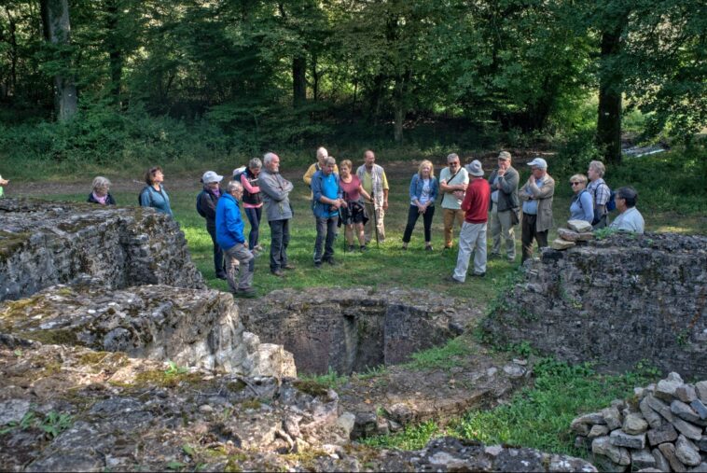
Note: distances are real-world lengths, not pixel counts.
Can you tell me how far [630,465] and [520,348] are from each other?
2355 millimetres

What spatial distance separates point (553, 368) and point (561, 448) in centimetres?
186

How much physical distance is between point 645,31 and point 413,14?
31.4ft

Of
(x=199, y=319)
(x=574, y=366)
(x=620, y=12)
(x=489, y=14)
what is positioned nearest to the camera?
(x=199, y=319)

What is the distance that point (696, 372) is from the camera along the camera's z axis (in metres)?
6.97

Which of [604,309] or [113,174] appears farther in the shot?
[113,174]

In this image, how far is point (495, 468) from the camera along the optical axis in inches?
151

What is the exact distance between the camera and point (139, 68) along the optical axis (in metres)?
24.7

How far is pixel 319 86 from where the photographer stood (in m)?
27.7

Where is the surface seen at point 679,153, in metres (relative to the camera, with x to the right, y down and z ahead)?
(10.49, -2.67, 20.44)

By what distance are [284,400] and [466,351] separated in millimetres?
3540

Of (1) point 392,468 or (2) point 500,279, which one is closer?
(1) point 392,468

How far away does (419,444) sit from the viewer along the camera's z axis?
5.75 metres

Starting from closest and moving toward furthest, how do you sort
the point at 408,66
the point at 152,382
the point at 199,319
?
the point at 152,382, the point at 199,319, the point at 408,66

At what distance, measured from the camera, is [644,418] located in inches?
206

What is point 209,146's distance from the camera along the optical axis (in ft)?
78.1

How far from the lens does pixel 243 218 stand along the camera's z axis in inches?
594

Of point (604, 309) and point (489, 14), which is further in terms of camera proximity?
point (489, 14)

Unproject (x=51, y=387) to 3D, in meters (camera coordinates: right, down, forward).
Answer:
(-2.06, 1.03, 4.33)

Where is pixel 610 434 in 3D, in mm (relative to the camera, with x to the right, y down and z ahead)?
(2152, 1656, 5320)

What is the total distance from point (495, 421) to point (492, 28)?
1616 cm

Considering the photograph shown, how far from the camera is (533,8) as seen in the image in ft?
60.6

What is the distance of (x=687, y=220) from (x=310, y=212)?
365 inches
